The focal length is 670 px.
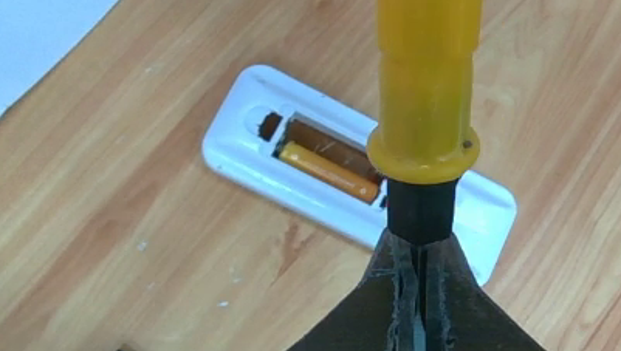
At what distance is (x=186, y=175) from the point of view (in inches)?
11.49

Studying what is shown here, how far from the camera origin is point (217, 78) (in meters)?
0.299

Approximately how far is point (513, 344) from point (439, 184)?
0.032m

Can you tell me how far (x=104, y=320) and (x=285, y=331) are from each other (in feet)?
0.231

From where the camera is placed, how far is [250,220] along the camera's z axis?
0.291 metres

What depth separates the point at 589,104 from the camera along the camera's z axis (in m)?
0.310

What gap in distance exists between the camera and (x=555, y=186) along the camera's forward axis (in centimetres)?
30.3

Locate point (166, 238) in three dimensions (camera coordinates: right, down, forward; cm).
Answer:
(-5.7, 2.6, 28.7)

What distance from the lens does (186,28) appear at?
30.1 centimetres

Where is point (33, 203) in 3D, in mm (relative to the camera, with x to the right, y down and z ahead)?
(-107, 11, 286)

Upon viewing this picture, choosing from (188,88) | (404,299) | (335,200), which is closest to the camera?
(404,299)

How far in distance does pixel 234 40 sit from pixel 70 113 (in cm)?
7.3

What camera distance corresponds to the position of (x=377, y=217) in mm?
274

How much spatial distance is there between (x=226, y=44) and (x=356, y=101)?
0.202 ft

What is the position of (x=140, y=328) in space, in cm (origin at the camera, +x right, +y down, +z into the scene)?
(-6.6, 6.1, 28.2)

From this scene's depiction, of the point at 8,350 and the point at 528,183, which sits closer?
the point at 8,350

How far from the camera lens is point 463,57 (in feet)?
0.318

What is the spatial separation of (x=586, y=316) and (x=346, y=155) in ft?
0.440

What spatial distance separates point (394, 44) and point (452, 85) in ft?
0.036

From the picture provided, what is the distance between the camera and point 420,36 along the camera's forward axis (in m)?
0.094

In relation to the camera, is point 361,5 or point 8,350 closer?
point 8,350

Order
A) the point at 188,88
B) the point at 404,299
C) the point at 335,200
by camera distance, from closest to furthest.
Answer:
the point at 404,299 → the point at 335,200 → the point at 188,88
